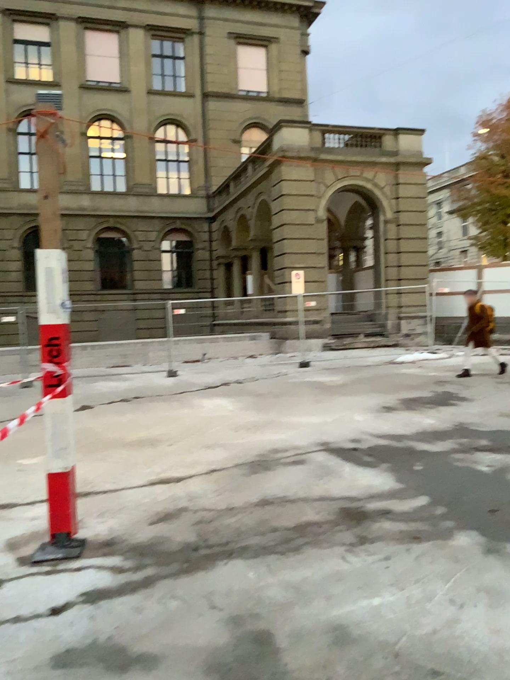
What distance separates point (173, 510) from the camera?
14.3ft

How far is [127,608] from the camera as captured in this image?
9.53 ft

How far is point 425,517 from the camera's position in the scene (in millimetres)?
3869

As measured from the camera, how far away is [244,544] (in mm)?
3627

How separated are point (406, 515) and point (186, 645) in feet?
6.41

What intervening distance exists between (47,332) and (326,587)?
2.38 m

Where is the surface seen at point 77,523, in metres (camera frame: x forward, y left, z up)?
(4.19, 1.31, -1.42)

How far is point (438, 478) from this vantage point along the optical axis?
183 inches

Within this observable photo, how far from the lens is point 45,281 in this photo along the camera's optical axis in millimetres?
3764

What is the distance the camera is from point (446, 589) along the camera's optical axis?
9.47 ft

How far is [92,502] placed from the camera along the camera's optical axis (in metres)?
4.64

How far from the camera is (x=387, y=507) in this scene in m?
4.11

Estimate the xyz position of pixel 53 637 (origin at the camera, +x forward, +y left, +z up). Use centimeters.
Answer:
(268, 95, -145)

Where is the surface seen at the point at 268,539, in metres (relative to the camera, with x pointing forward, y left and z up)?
(3.69, -0.09, -1.35)
